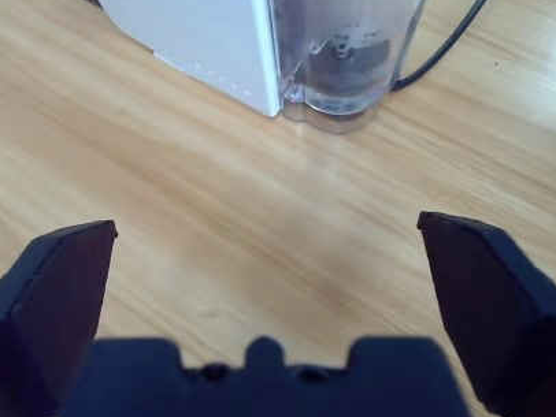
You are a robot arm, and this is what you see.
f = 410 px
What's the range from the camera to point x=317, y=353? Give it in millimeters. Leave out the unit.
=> 264
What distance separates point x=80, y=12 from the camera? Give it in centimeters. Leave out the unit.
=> 38.3
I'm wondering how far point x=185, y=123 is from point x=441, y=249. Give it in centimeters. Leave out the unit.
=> 26.4
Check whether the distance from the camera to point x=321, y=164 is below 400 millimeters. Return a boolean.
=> true
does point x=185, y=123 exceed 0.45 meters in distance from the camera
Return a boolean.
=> false
